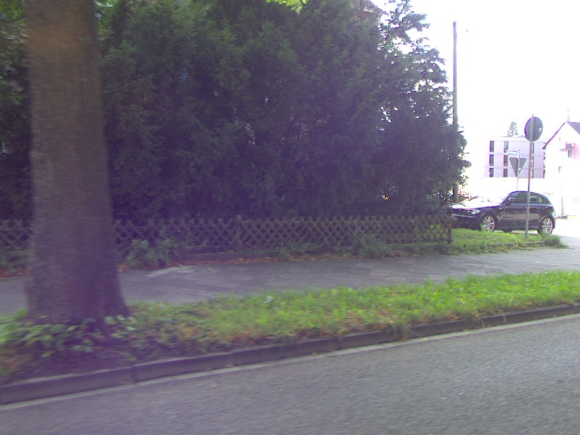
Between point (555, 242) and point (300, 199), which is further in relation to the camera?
point (555, 242)

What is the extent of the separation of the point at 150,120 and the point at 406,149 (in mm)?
5975

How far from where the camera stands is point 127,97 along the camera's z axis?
10408 mm

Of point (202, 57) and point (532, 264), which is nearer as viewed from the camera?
point (532, 264)

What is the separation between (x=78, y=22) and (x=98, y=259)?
1917 mm

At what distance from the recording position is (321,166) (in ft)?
39.5

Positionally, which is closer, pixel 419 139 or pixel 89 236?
pixel 89 236

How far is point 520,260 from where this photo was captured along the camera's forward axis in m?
10.8

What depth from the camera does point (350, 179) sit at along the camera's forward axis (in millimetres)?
12594

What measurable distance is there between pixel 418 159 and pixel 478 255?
9.60 ft

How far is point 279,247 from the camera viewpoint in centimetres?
1023

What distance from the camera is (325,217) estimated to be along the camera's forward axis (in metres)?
10.7

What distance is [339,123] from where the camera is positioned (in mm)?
11730

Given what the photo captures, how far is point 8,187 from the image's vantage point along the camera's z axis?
416 inches

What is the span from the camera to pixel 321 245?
419 inches

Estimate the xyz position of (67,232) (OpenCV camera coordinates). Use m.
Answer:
(-1.81, 0.12, 4.65)

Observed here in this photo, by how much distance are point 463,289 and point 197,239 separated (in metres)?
4.35

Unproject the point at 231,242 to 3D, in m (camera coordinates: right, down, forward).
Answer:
(-1.02, 0.41, 9.94)

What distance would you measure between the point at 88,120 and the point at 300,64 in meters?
7.97

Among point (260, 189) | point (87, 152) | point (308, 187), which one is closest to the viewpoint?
point (87, 152)

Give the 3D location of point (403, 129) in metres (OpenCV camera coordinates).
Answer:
(2.52, -1.87, 12.54)

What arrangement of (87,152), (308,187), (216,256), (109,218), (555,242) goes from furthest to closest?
(555,242) → (308,187) → (216,256) → (109,218) → (87,152)

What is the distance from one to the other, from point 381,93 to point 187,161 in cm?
433
